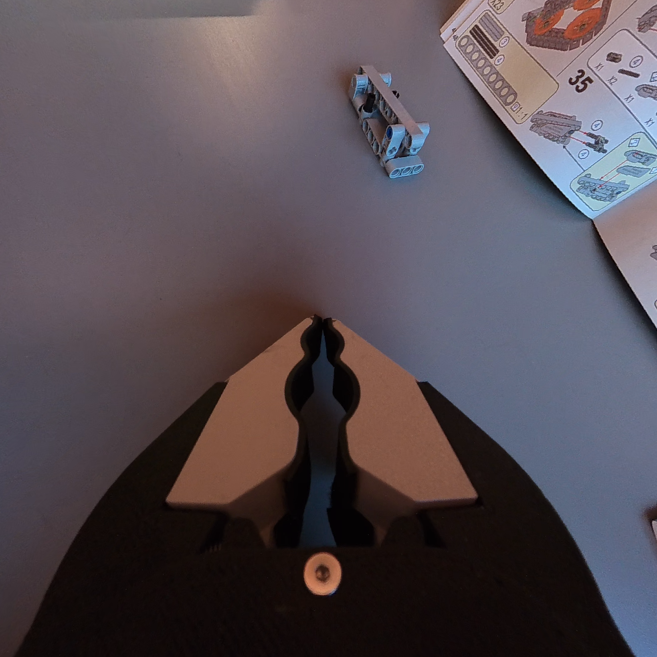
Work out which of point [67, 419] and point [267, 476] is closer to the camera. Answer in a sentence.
In the depth comparison of point [67, 419] and point [267, 476], the closer one is point [267, 476].

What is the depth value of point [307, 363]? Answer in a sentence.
In this image, the depth of point [307, 363] is roughly 0.104 m.

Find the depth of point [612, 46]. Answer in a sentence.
The distance between the lens and point [612, 46] is 0.186 m.

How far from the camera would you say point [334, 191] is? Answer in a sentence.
The z-distance from the camera to point [334, 191] is 0.187 m.

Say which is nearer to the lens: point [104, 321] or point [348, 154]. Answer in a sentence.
In the depth comparison of point [104, 321] and point [348, 154], the closer one is point [104, 321].

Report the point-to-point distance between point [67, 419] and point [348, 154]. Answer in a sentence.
The real-world distance between point [67, 419] and point [348, 154] is approximately 0.193 m.

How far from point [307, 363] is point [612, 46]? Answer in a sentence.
The actual distance between point [612, 46] and point [307, 363] is close to 0.244 m.

